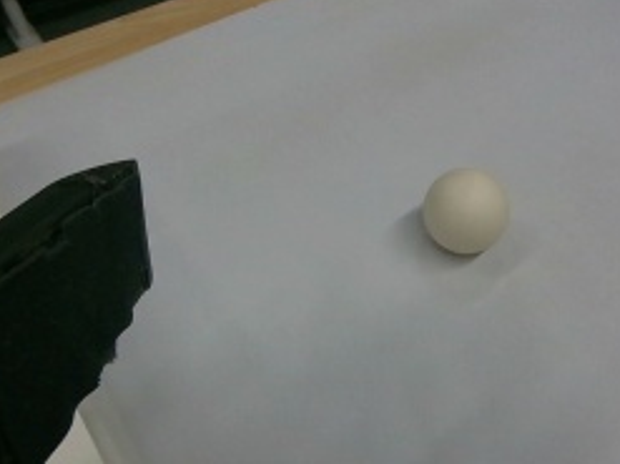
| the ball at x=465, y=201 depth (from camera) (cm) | 24.3 |
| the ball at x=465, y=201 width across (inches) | 1.5 |
